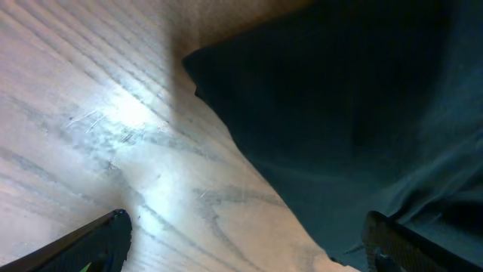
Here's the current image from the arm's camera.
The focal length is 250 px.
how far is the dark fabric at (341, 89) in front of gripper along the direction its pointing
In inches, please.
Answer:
3.4 in
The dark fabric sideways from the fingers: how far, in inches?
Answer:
right by 2.5 in
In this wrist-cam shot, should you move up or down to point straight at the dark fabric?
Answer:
up
